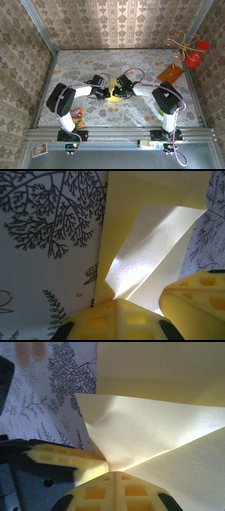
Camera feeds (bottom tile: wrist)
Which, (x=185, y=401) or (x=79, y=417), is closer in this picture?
(x=185, y=401)

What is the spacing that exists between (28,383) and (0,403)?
0.288 ft

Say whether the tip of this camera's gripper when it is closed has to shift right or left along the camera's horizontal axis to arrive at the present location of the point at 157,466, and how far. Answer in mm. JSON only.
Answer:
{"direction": "right", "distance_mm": 30}

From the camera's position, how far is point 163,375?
0.263 ft

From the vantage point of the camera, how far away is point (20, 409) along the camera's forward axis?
0.702 feet

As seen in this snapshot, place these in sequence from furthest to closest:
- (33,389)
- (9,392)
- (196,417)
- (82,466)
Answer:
(9,392) → (33,389) → (82,466) → (196,417)

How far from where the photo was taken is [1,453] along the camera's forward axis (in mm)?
97

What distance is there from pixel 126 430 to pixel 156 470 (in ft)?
0.115

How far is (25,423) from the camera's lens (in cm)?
21.3

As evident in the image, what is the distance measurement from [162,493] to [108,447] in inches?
2.18

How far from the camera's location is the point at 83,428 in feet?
0.435

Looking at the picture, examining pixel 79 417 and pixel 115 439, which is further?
pixel 79 417

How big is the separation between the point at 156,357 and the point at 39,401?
0.151m

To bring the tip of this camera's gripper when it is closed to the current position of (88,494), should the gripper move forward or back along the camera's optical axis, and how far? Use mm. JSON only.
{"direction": "back", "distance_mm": 24}

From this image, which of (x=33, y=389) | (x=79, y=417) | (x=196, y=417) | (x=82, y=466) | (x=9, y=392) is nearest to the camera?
(x=196, y=417)

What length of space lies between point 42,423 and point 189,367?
0.568ft

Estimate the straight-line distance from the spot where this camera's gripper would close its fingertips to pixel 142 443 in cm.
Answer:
3.0

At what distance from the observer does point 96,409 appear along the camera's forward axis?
10.0 centimetres

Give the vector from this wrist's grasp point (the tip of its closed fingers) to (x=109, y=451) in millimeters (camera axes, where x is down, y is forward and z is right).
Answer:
(-15, 17, -5)

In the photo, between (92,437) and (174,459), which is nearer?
(174,459)

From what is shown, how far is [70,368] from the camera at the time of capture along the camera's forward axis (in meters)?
0.125

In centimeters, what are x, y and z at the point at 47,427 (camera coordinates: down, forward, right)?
(0.1, 17.4, -8.4)

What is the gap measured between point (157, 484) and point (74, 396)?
104 millimetres

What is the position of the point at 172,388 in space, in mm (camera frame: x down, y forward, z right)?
(-22, 79, 34)

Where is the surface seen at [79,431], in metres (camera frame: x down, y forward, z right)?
(0.005, 0.137, -0.033)

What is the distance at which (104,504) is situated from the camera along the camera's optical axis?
0.057 m

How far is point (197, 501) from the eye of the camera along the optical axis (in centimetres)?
8.4
